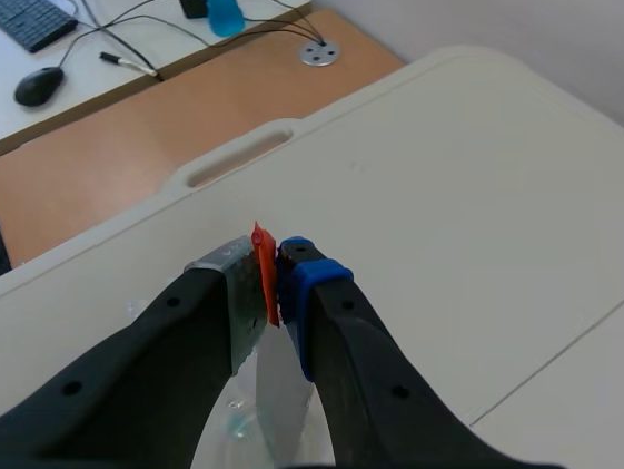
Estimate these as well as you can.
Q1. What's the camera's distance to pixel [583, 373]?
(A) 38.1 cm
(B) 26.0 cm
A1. (B)

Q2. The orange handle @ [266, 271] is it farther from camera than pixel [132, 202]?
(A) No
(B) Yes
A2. (A)

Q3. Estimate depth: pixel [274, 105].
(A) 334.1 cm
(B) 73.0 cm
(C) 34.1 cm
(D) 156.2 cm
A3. (B)

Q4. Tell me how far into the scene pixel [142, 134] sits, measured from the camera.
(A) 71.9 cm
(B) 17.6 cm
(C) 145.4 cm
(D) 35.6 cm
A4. (A)

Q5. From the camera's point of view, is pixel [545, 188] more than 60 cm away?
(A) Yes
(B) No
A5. (B)

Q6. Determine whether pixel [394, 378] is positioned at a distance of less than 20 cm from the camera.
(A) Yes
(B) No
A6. (A)

